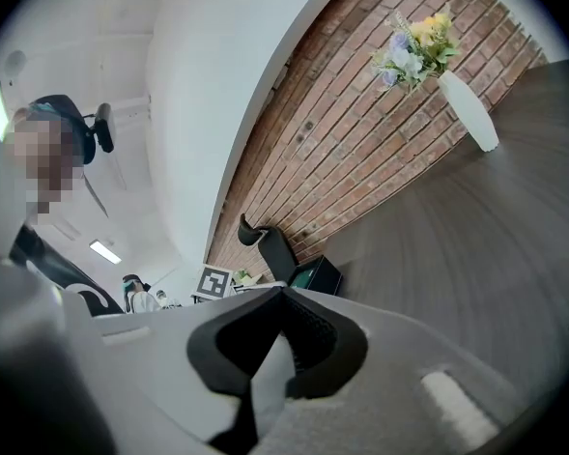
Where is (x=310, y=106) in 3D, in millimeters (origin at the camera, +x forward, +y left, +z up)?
(452, -100, 458)

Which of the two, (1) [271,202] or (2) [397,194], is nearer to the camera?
(2) [397,194]

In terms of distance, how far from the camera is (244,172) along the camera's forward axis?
2.683 ft

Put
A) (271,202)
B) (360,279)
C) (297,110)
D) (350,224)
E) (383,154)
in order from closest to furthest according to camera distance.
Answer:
(360,279) → (383,154) → (297,110) → (350,224) → (271,202)

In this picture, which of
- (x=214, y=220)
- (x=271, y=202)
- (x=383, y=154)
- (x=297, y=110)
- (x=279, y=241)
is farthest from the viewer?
(x=214, y=220)

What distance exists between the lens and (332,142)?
19.38 inches

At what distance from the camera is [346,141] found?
464 millimetres

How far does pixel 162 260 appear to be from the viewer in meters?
3.319

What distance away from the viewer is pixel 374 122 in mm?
377

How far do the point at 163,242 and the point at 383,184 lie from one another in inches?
190.54

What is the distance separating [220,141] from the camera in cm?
61.9

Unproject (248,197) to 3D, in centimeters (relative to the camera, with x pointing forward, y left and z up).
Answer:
(91.9, 23.2, 19.3)

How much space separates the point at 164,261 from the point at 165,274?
37.1 centimetres

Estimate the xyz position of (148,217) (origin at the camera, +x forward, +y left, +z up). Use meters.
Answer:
(2.449, 2.896, 0.167)

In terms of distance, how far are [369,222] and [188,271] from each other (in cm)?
455.2

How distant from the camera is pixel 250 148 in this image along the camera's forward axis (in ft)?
2.302

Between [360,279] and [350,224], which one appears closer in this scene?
[360,279]

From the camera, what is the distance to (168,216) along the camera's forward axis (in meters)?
2.094

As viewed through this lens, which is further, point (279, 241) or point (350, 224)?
point (279, 241)

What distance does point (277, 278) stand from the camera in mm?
1011

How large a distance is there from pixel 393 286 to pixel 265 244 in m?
0.789

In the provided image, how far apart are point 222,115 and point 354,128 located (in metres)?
0.557

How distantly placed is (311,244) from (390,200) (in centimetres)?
48.9
